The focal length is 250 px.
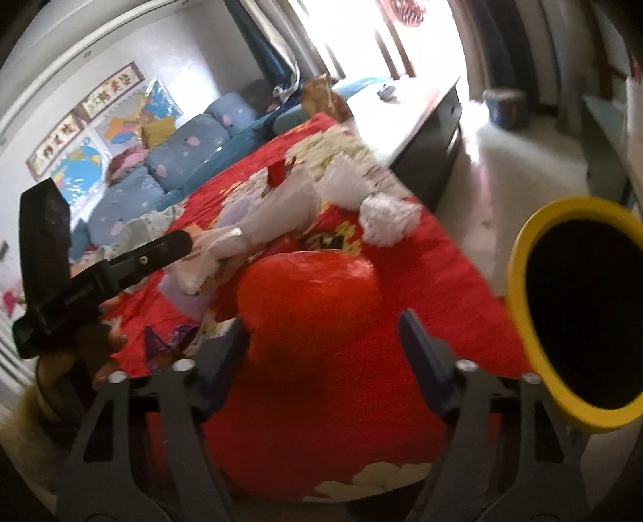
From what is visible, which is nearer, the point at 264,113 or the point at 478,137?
the point at 478,137

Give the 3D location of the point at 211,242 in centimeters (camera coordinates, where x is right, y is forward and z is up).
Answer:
(-9.8, 20.7, 1.2)

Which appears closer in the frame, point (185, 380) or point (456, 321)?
point (185, 380)

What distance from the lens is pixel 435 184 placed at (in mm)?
969

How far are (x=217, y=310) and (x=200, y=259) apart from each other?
59mm

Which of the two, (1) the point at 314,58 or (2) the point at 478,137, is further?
(1) the point at 314,58

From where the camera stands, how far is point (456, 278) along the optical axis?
15.4 cm

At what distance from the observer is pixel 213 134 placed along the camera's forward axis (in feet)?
7.759

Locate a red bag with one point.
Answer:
(310, 297)

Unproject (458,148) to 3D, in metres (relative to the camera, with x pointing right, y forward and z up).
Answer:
(0.826, 1.233, 0.651)

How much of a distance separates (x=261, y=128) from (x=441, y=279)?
7.699 ft

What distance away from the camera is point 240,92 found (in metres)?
2.531

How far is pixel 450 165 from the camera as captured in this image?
1135 millimetres

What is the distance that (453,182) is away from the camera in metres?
1.076

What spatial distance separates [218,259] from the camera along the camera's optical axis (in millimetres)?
208

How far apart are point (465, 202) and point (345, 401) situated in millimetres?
1088

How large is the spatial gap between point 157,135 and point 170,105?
17.77 inches

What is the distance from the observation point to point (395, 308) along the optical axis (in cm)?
16.0
